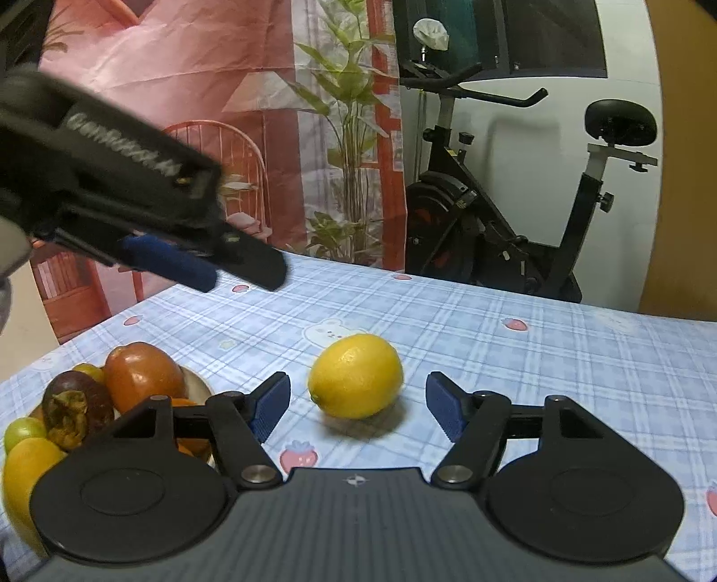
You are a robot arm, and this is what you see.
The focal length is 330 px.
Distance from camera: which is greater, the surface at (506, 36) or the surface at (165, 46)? The surface at (506, 36)
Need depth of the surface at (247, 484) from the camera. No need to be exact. 5cm
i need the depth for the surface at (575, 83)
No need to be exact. 89cm
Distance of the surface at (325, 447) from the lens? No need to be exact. 21cm
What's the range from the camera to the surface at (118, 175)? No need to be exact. 6cm
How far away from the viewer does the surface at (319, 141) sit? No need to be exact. 102cm
